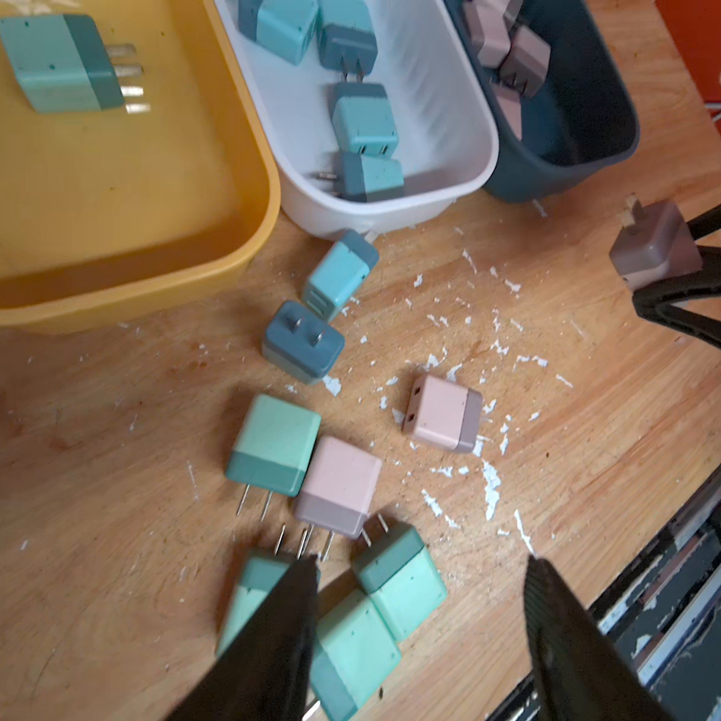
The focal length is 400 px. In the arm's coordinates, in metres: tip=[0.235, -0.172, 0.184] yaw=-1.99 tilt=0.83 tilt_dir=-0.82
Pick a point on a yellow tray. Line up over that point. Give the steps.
Yellow tray: pixel (11, 216)
Where the gripper would land: (315, 517)
Offset right in the image ≈ -0.168 m
Offset up in the image ≈ 0.148 m
Image right, in the arm's axes = (cos(yaw), sin(yaw)) = (cos(-1.99), sin(-1.99)) = (-0.407, -0.913)
Image up, in the arm's axes = (-sin(yaw), cos(yaw)) = (0.913, -0.407)
Move = offset right · image right + offset up · image up = -0.168 · (-0.407, -0.913) + 0.148 · (0.913, -0.407) = (0.204, 0.093) m
Goal = tip + move = (0.235, -0.172) + (0.204, 0.093) = (0.439, -0.079) m
Length of the move = √(0.204² + 0.093²) = 0.224 m
Lined up already (within 0.02 m)? 0.224 ≥ 0.02, so no
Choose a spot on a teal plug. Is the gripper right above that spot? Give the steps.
Teal plug: pixel (395, 569)
Where the gripper would land: (315, 517)
Offset right in the image ≈ 0.048 m
Offset up in the image ≈ -0.028 m
Image right, in the arm's axes = (cos(yaw), sin(yaw)) = (cos(-1.99), sin(-1.99)) = (-0.407, -0.913)
Image up, in the arm's axes = (-sin(yaw), cos(yaw)) = (0.913, -0.407)
Move = offset right · image right + offset up · image up = 0.048 · (-0.407, -0.913) + (-0.028) · (0.913, -0.407) = (-0.045, -0.032) m
Goal = tip + move = (0.235, -0.172) + (-0.045, -0.032) = (0.190, -0.204) m
Length of the move = √((-0.045)² + (-0.032)²) = 0.055 m
Lined up (within 0.02 m)? 0.055 ≥ 0.02, so no
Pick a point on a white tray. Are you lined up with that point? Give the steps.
White tray: pixel (447, 133)
Where the gripper would land: (315, 517)
Offset right in the image ≈ 0.089 m
Offset up in the image ≈ 0.267 m
Image right, in the arm's axes = (cos(yaw), sin(yaw)) = (cos(-1.99), sin(-1.99)) = (-0.407, -0.913)
Image up, in the arm's axes = (-sin(yaw), cos(yaw)) = (0.913, -0.407)
Move = offset right · image right + offset up · image up = 0.089 · (-0.407, -0.913) + 0.267 · (0.913, -0.407) = (0.208, -0.190) m
Goal = tip + move = (0.235, -0.172) + (0.208, -0.190) = (0.443, -0.362) m
Length of the move = √(0.208² + (-0.190)²) = 0.282 m
Lined up (within 0.02 m)? 0.282 ≥ 0.02, so no
